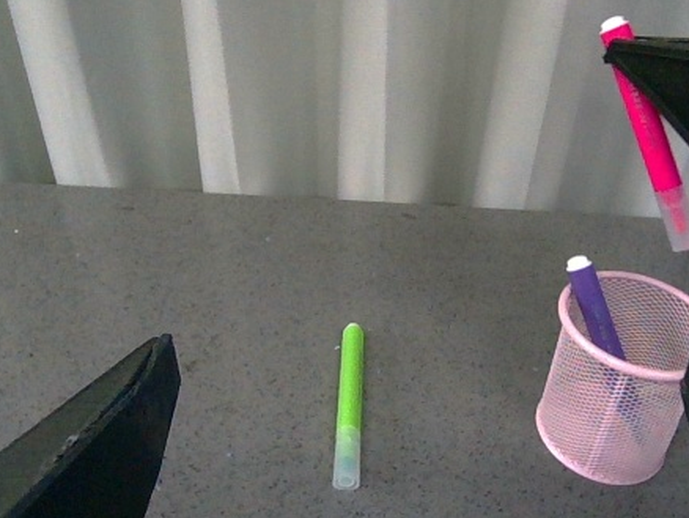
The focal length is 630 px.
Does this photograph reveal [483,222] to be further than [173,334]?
Yes

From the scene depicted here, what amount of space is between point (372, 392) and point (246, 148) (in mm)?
306

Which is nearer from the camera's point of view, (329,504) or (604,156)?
(329,504)

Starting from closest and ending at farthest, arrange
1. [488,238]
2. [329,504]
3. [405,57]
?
[329,504], [405,57], [488,238]

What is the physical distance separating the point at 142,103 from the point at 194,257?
20.1cm

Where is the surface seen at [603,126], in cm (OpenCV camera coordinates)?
(27.4, -14.0, 64.7)

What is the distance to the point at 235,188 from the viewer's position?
0.659 meters

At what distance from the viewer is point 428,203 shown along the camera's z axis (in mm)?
679

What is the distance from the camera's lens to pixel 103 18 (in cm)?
58.9

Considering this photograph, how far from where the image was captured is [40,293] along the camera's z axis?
0.524 meters

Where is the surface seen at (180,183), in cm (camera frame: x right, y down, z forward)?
(-18.7, -8.6, 71.8)

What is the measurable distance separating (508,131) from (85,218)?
0.425 m

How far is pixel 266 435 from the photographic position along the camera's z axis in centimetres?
40.5

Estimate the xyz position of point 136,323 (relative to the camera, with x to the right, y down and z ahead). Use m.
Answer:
(-0.161, 0.050, 0.494)

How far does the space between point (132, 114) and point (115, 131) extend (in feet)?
0.087

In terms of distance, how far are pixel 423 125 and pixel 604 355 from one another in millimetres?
347

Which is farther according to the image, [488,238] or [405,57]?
[488,238]

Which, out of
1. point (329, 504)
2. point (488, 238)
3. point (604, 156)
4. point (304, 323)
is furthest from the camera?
point (604, 156)

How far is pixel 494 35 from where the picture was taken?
580 mm

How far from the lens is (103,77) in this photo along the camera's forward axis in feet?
2.011

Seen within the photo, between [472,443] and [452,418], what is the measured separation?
23 mm

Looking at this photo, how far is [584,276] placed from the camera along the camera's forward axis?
1.189 ft

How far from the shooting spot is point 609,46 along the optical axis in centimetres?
30.0
